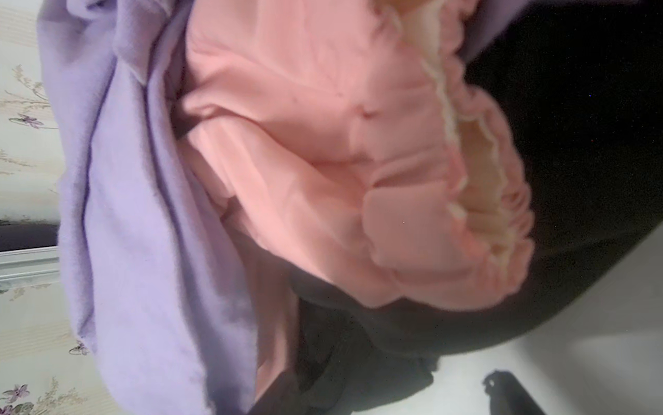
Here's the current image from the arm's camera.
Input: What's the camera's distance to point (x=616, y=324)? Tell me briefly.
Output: The depth is 0.074 metres.
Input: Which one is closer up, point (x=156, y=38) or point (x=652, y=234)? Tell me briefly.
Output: Point (x=652, y=234), I think.
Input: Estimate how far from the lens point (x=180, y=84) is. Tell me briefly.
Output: I'd estimate 0.122 metres.
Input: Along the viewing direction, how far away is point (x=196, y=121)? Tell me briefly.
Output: Approximately 0.119 metres.
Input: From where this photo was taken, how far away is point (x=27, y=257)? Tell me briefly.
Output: Roughly 0.627 metres.
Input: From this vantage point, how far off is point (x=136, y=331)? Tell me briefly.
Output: Estimated at 0.167 metres.
